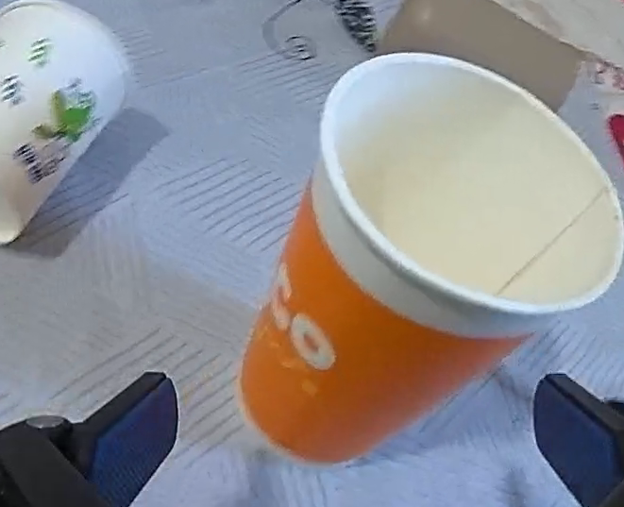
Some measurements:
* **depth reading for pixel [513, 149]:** 20 cm
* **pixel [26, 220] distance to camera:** 24 cm
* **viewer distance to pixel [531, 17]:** 60 cm
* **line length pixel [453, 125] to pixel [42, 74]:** 15 cm
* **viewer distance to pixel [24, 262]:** 26 cm
